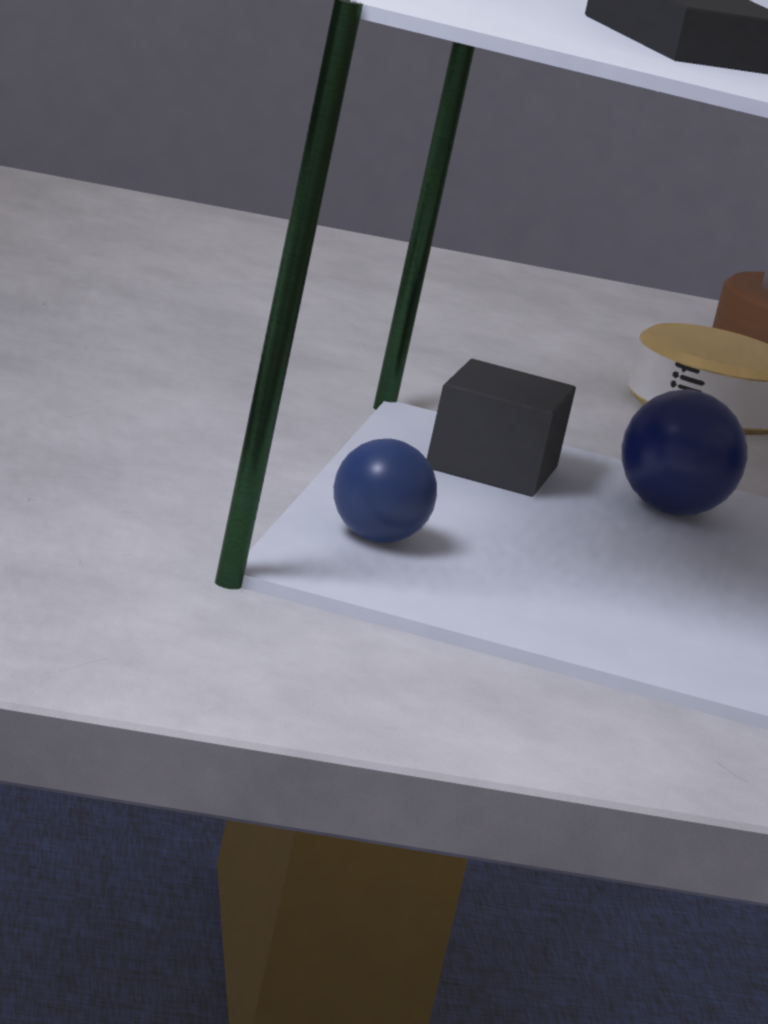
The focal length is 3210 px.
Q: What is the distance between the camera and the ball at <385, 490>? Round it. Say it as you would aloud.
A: four feet
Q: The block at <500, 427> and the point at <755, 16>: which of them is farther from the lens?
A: the block at <500, 427>
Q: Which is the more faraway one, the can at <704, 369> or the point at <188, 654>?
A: the can at <704, 369>
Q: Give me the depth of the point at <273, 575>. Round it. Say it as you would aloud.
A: four feet
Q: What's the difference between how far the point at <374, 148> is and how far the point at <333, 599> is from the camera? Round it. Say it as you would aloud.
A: thirteen feet
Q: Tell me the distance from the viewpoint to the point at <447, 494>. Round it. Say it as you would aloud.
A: five feet
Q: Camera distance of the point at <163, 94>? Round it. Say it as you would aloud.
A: eighteen feet
